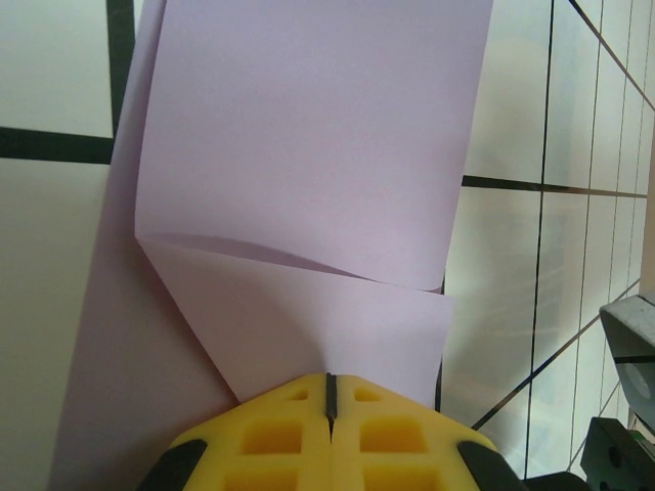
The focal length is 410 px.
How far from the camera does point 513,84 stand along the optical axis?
0.17 metres

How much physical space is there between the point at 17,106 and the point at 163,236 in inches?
1.03

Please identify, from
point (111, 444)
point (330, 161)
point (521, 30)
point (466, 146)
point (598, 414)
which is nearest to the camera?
point (111, 444)

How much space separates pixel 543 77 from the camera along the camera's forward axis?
0.19 m

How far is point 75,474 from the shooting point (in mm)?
61

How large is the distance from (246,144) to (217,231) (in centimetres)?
1.8

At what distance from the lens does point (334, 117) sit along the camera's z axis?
0.311 ft

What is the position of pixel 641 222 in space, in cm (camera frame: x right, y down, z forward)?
(36.2, -2.9, 45.9)

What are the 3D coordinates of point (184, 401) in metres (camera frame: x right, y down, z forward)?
(-0.026, 0.028, 0.073)

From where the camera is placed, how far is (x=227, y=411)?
74 mm

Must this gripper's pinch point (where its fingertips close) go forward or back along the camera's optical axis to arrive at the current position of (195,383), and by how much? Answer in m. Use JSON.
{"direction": "back", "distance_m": 0.019}

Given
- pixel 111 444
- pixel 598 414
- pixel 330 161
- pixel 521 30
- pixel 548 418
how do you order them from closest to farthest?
pixel 111 444
pixel 330 161
pixel 521 30
pixel 548 418
pixel 598 414

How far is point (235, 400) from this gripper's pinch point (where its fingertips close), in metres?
0.02

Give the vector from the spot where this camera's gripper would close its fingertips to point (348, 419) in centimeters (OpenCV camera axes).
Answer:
(0.3, -0.4, -2.3)

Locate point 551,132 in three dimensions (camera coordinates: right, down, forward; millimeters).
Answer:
(116, -60, 207)

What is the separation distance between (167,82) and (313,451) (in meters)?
0.06

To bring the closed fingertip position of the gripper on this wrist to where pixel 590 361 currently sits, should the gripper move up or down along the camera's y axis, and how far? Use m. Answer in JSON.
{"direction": "down", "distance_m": 0.057}

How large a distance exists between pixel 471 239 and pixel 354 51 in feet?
0.28

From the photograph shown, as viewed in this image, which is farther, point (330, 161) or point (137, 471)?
point (330, 161)

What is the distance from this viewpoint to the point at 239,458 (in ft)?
0.20

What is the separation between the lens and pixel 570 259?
0.25m

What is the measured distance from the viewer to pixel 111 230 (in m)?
0.06

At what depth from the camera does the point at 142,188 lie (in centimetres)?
6.5

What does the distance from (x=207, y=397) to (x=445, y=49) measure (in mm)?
121

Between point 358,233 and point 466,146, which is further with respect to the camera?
point 466,146

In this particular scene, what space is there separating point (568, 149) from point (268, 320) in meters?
0.22
